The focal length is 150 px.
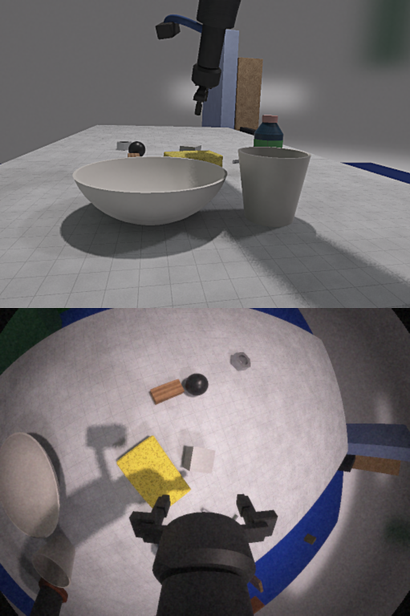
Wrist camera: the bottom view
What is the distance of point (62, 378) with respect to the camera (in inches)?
5.77

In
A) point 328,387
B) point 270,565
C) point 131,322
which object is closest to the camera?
point 131,322

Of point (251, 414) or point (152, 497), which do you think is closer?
point (152, 497)

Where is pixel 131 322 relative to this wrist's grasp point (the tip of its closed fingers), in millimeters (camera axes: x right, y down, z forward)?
(-142, -309, 39)

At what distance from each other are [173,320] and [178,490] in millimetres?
338

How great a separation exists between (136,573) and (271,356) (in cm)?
63.6

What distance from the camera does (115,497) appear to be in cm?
21.5

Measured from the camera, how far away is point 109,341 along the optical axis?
17.1 cm

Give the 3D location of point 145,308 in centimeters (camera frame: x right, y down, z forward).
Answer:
(-12.7, -32.6, 18.0)

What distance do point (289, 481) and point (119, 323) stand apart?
571 millimetres

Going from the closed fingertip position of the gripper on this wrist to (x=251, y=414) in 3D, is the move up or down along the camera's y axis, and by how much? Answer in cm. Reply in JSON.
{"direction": "up", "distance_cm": 14.0}

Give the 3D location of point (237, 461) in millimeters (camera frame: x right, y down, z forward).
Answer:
(66, -1, 302)

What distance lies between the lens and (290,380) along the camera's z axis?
360mm

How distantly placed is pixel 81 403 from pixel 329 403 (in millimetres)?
876

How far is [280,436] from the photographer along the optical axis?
1.154 ft

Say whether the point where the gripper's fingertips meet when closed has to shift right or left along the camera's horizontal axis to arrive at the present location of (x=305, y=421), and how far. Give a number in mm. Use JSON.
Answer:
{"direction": "right", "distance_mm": 329}

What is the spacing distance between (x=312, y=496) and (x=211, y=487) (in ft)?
1.483

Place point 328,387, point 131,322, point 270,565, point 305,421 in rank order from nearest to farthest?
point 131,322
point 305,421
point 328,387
point 270,565

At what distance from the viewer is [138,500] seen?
9.11 inches

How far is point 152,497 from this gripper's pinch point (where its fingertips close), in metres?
0.104

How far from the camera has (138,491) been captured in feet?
0.658

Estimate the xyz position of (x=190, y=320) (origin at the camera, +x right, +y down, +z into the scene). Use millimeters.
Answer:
(-31, -309, 225)

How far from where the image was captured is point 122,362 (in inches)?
7.52

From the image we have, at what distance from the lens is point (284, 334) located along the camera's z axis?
1.137 ft

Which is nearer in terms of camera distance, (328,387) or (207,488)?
(207,488)

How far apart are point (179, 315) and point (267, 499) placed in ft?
1.600

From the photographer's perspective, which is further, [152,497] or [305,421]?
[305,421]
